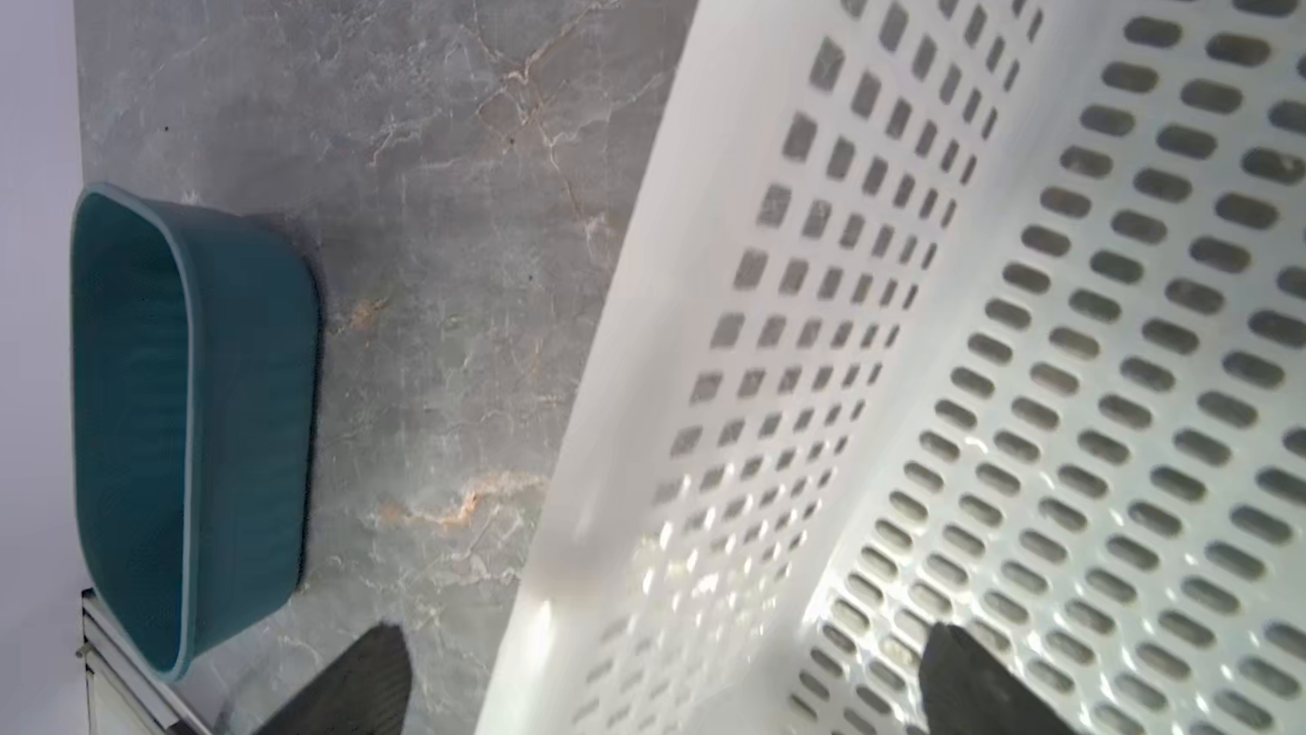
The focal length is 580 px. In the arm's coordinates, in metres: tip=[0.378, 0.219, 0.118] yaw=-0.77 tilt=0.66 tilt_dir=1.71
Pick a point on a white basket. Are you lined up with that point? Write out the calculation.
White basket: pixel (1035, 365)
Going straight down, the gripper lands at: (794, 510)
Error right in the image ≈ 0.053 m
Error up in the image ≈ 0.036 m
Image right, in the arm's axes = (cos(yaw), sin(yaw)) = (cos(-0.77), sin(-0.77)) = (0.718, -0.696)
Image up, in the arm's axes = (-sin(yaw), cos(yaw)) = (0.696, 0.718)
Move = error right × image right + error up × image up = 0.053 × (0.718, -0.696) + 0.036 × (0.696, 0.718) = (0.063, -0.011) m
Goal = tip + move = (0.378, 0.219) + (0.063, -0.011) = (0.441, 0.208) m
Distance to move = √(0.063² + (-0.011)²) = 0.064 m
Lined up (within 0.02 m)? 0.064 ≥ 0.02, so no
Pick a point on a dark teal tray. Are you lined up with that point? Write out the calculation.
Dark teal tray: pixel (192, 293)
Going straight down, the gripper lands at: (794, 510)
Error right in the image ≈ -0.270 m
Error up in the image ≈ 0.050 m
Image right, in the arm's axes = (cos(yaw), sin(yaw)) = (cos(-0.77), sin(-0.77)) = (0.718, -0.696)
Image up, in the arm's axes = (-sin(yaw), cos(yaw)) = (0.696, 0.718)
Move = error right × image right + error up × image up = -0.270 × (0.718, -0.696) + 0.050 × (0.696, 0.718) = (-0.159, 0.224) m
Goal = tip + move = (0.378, 0.219) + (-0.159, 0.224) = (0.219, 0.443) m
Distance to move = √((-0.159)² + 0.224²) = 0.275 m
Lined up (within 0.02 m)? 0.275 ≥ 0.02, so no
